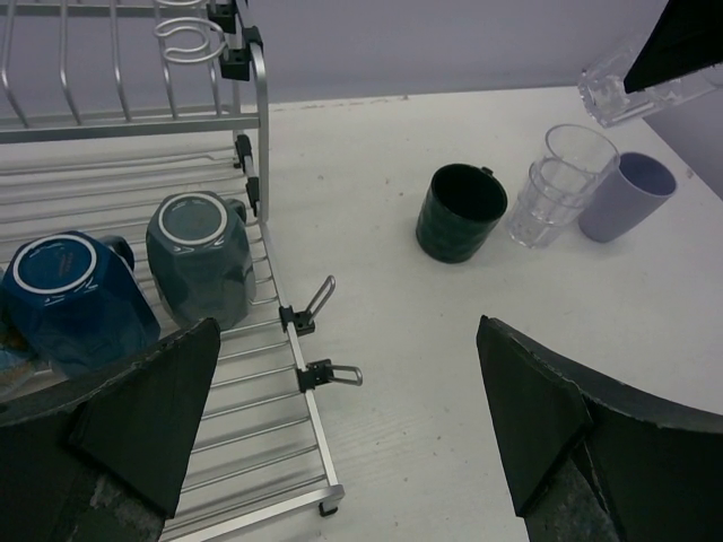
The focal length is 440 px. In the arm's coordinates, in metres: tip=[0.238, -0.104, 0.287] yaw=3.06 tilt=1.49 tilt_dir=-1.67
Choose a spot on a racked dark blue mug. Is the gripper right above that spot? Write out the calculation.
Racked dark blue mug: pixel (69, 299)
Going straight down, the gripper lands at: (307, 488)
Error right in the picture ≈ -0.158 m
Error up in the picture ≈ 0.080 m
Picture right, in the arm's axes = (cos(yaw), sin(yaw)) = (cos(3.06), sin(3.06)) = (-0.997, 0.082)
Picture up, in the arm's axes = (-sin(yaw), cos(yaw)) = (-0.082, -0.997)
Move = error right × picture right + error up × picture up = -0.158 × (-0.997, 0.082) + 0.080 × (-0.082, -0.997) = (0.151, -0.093) m
Goal = tip + move = (0.238, -0.104) + (0.151, -0.093) = (0.389, -0.197) m
Length of the move = √(0.151² + (-0.093)²) = 0.177 m
Lined up (within 0.02 m)? 0.177 ≥ 0.02, so no
